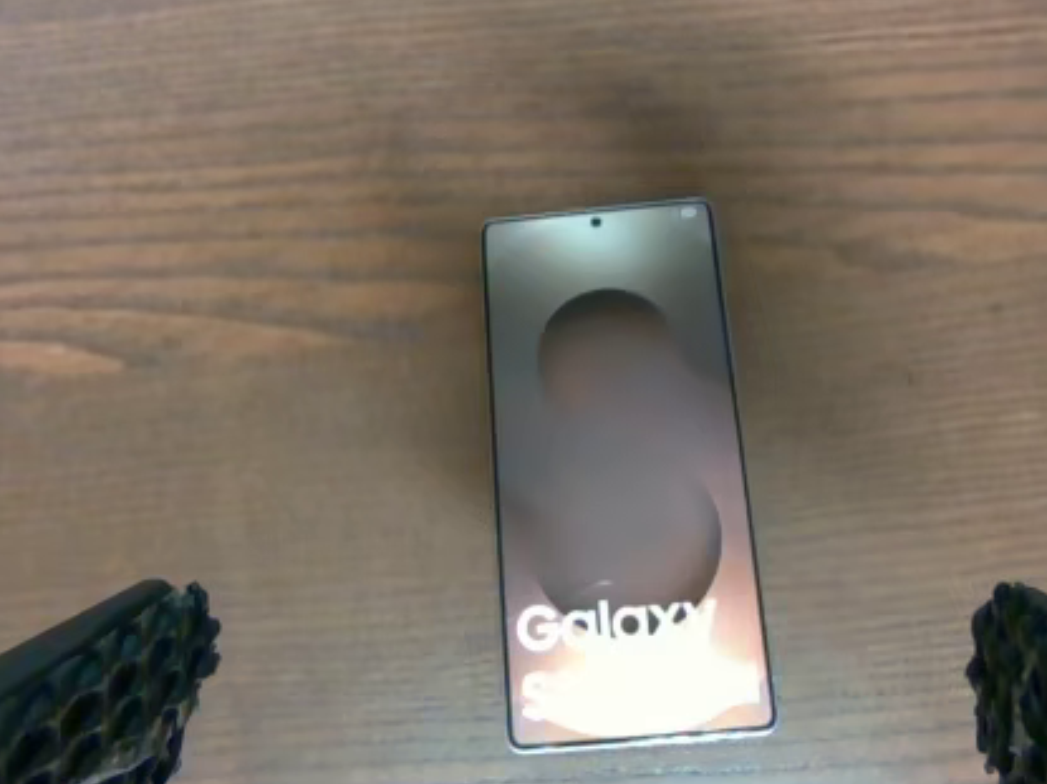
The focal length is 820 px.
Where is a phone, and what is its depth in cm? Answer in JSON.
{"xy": [631, 611], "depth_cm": 23.9}
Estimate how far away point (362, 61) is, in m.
0.30
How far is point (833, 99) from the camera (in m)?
0.29
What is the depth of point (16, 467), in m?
0.26
